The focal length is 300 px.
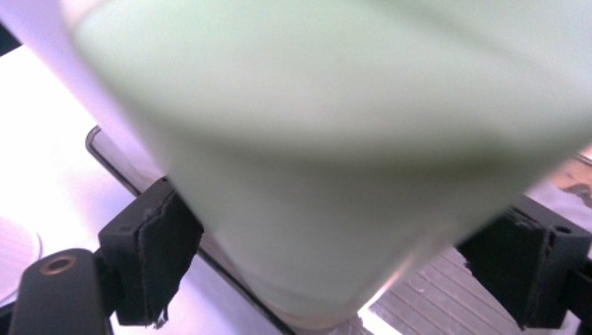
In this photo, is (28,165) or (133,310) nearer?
(133,310)

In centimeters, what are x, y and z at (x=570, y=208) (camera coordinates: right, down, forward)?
(19.5, 3.0, 21.4)

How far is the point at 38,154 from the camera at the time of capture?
249 millimetres

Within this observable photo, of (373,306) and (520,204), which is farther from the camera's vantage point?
(373,306)

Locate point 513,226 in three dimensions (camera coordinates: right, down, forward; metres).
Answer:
(0.049, 0.013, 0.068)

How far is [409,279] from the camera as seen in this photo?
191 mm

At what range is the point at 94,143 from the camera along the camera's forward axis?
0.161 meters

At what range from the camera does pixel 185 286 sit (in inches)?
7.57

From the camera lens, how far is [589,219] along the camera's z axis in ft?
0.686

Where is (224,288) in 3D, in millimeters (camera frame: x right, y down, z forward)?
(-45, 77, 191)

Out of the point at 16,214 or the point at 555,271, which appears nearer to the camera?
the point at 555,271

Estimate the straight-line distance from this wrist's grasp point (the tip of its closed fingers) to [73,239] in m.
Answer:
0.196

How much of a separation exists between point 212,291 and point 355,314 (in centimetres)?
9.1

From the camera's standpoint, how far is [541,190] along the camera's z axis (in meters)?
0.223

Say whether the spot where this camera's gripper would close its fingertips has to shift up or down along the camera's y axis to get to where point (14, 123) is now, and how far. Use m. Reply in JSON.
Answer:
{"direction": "up", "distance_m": 0.045}

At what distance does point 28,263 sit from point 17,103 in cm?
16.6

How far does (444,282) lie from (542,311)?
0.137m

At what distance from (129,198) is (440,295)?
224mm

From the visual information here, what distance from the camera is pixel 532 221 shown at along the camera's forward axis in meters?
0.065

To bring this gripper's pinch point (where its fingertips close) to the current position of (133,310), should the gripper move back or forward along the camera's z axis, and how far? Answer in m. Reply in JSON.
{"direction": "back", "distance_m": 0.047}

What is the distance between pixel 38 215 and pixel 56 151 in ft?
0.190

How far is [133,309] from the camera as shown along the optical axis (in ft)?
0.215

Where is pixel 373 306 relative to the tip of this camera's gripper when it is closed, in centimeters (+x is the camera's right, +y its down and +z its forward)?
(3.9, 7.8, 7.1)

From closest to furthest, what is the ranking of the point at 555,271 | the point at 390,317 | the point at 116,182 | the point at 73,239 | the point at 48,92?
the point at 555,271, the point at 390,317, the point at 73,239, the point at 116,182, the point at 48,92

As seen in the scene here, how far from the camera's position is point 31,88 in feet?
0.952

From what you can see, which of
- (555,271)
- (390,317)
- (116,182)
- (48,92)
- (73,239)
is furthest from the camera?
(48,92)
